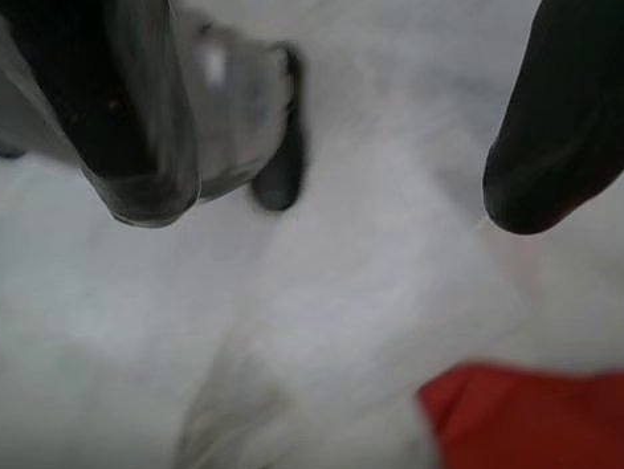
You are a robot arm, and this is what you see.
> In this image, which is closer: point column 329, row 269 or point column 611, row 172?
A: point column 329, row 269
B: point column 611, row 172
B: point column 611, row 172
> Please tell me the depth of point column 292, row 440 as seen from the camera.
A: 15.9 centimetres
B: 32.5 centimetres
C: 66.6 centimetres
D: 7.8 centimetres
C: 66.6 centimetres
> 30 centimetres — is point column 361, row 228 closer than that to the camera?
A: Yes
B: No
B: No
